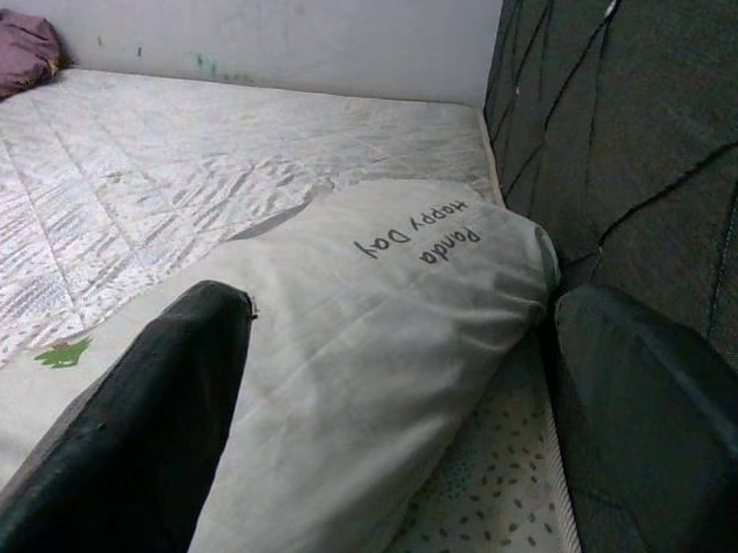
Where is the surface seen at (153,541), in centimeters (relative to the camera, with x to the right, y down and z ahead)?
(-2.9, 3.6, 6.5)

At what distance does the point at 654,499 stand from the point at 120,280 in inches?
27.16

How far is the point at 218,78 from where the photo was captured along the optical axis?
1.380 meters

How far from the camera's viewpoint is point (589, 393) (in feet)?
0.301

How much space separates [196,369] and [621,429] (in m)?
0.071

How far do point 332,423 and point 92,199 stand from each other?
2.333ft

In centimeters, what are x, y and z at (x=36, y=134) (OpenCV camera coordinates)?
(-70.9, -30.3, 102.1)

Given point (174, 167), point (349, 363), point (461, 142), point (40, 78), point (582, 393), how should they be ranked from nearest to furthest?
point (582, 393), point (349, 363), point (174, 167), point (461, 142), point (40, 78)

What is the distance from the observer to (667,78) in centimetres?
34.7

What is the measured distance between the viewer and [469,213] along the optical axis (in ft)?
1.634

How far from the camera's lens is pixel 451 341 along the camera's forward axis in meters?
0.391

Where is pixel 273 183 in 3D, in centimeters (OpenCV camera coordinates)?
(-17.7, -17.2, 89.0)

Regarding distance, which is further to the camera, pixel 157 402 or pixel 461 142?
pixel 461 142

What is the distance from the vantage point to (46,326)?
0.571 meters

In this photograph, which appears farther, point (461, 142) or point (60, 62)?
point (60, 62)

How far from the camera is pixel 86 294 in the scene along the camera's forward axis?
62.0cm

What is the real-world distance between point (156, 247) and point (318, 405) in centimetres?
50.1

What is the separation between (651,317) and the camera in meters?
0.080

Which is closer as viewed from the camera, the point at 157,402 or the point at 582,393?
the point at 157,402

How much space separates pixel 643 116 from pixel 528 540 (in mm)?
350

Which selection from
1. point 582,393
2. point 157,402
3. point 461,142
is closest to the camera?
point 157,402

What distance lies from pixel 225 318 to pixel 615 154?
421 mm

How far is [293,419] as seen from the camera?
309 millimetres
